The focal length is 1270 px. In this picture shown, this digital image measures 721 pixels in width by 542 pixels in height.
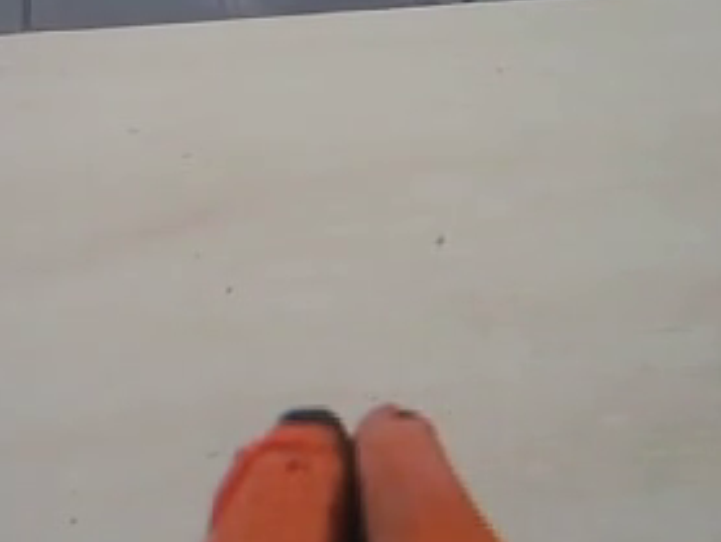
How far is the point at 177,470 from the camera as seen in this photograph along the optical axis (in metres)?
0.393

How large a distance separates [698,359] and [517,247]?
0.087m

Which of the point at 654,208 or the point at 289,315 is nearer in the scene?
the point at 289,315

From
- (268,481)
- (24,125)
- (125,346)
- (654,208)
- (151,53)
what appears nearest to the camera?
(268,481)

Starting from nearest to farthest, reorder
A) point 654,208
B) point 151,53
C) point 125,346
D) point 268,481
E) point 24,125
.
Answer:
point 268,481, point 125,346, point 654,208, point 24,125, point 151,53

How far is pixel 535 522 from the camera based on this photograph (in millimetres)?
370

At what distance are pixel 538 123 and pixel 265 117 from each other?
0.407ft

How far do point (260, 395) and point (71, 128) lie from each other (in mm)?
218

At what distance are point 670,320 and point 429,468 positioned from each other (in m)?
0.354

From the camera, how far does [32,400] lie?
423 millimetres

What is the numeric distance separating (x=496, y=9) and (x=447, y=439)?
340 millimetres

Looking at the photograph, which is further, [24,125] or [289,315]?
[24,125]

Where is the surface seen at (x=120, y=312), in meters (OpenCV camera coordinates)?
(-0.086, 0.015, 0.462)

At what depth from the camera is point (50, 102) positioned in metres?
0.605

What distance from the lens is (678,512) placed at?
37.0 centimetres

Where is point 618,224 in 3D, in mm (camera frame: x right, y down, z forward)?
(100, -18, 495)

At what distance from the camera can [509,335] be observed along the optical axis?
1.444 feet

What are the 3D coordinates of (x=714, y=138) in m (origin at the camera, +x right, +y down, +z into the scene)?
(0.152, -0.057, 0.547)

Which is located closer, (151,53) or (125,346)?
(125,346)

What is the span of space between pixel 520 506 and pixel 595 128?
23.2cm

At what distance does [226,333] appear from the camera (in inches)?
17.67

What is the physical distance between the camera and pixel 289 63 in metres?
0.629

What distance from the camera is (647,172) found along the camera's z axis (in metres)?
0.525
